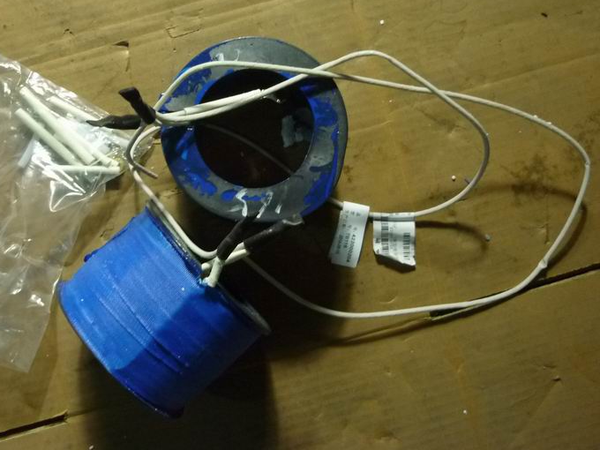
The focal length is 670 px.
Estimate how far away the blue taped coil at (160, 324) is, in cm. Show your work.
Endpoints: (93, 250), (219, 376)
True size ≈ 10.0 cm
Apparent size = √((219 − 93)² + (376 − 250)²) = 178 px
Depth = focal length × true size ÷ apparent size = 670 × 10.0 ÷ 178 = 37.6 cm
